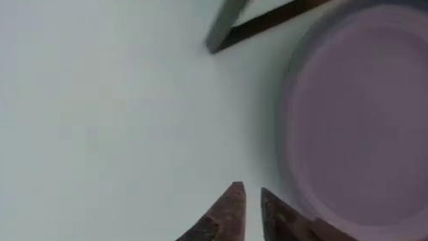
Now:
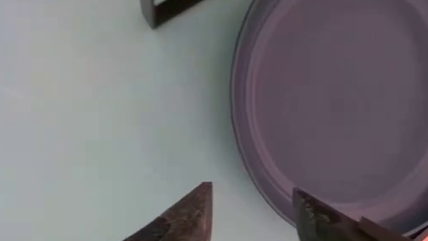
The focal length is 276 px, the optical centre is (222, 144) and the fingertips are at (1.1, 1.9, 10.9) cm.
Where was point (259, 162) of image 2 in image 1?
[293, 178]
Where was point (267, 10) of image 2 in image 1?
[314, 47]
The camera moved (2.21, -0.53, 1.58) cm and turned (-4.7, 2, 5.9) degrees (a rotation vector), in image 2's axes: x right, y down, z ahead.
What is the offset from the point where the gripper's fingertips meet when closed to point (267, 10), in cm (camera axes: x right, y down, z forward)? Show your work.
In image 1: (314, 47)
Lens distortion: small
Corrected for the turn = (314, 47) rotated by (4.7, -2, -5.9) degrees = (295, 13)
Shift in x = 295 − 267 = 28 px
Pixels from centre = 295 − 222 = 73 px
Depth = (focal length × move right − pixels from centre × move ahead) / shift = (276 × 2.21 − 73 × 1.58) / 28 = (609.96 − 115.34) / 28 = 494.62 / 28 = 17.7 cm
Right of the camera = (x − centre x) × depth / focal length = (267 − 222) × 17.7 / 276 = 2.9 cm
Down from the camera = (y − centre y) × depth / focal length = (10 − 144) × 17.7 / 276 = -8.6 cm
Offset = (right, down, depth) − fingertips = (2.9, -8.6, 17.7) − (1.1, 1.9, 10.9) = (1.8, -10.5, 6.8) cm
Is that point where the fingertips would close? no
